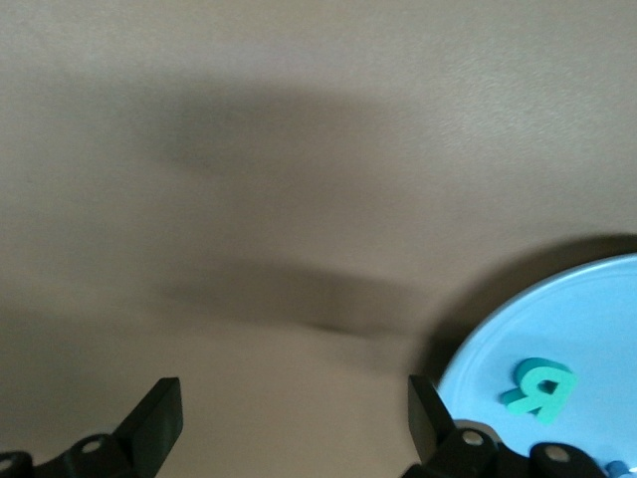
The 3D distance between the spot at (157, 121) and the spot at (290, 313) comes to 11.8 cm.
Seen from the camera, the spot at (384, 164) lies at a depth of 18.1 cm.
Checking the spot at (246, 440) against the spot at (290, 313), the one with less depth is the spot at (290, 313).
The spot at (204, 360) is more remote from the camera than the spot at (157, 121) by 4.1 cm.
The spot at (25, 93) is at a depth of 18.7 cm.
From the lens, the spot at (346, 238) is about 19.4 cm away.
